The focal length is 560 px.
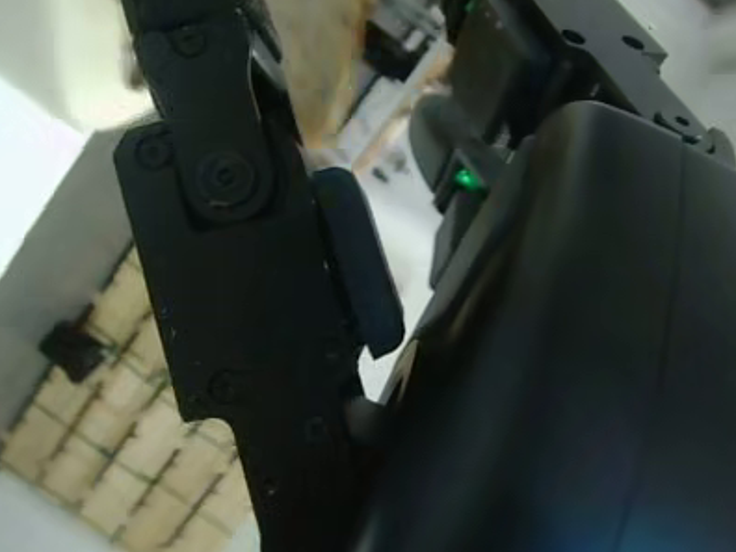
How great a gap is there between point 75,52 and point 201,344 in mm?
111

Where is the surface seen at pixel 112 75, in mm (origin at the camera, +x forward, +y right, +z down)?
(165, -76, -59)

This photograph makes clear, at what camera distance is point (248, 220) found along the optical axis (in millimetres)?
76

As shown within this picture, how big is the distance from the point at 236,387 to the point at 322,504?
0.019 metres

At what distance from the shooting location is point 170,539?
10.703 ft

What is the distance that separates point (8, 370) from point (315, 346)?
3.264 meters

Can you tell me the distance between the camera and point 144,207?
0.252ft

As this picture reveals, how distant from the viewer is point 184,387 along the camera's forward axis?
0.076 m

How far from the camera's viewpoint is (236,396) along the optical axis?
76 mm

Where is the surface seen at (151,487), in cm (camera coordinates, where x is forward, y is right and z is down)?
(323.2, -118.2, 115.3)

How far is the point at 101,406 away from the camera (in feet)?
10.463

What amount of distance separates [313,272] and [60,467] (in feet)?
12.320

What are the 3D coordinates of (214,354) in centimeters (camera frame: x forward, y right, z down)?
(7.6, -2.0, 1.0)

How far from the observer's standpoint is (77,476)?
326.7cm

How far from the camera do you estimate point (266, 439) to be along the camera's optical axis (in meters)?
0.075

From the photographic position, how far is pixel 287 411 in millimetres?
75
